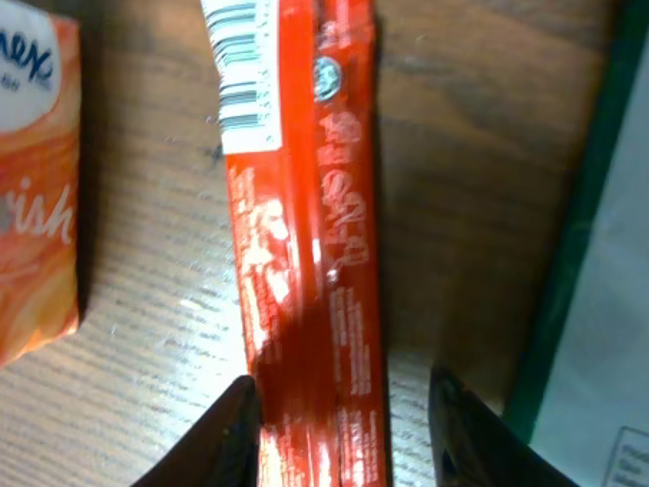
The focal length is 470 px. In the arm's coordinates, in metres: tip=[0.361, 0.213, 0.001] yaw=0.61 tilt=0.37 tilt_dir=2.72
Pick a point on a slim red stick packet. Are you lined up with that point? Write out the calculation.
Slim red stick packet: at (290, 30)
Where the gripper would land: (332, 408)
Error right in the image: about -0.008 m
Error up in the image: about 0.074 m
Image right, in the arm's axes = (cos(yaw), sin(yaw)) = (cos(0.61), sin(0.61)) = (0.820, 0.573)
Image up, in the arm's axes = (-sin(yaw), cos(yaw)) = (-0.573, 0.820)
Move = error right * image right + error up * image up = -0.008 * (0.820, 0.573) + 0.074 * (-0.573, 0.820) = (-0.049, 0.056) m
Goal = tip + move = (0.361, 0.213) + (-0.049, 0.056) = (0.312, 0.269) m
Distance to move = sqrt((-0.049)^2 + 0.056^2) = 0.074 m
Lined up (within 0.02 m)? 0.074 >= 0.02, so no
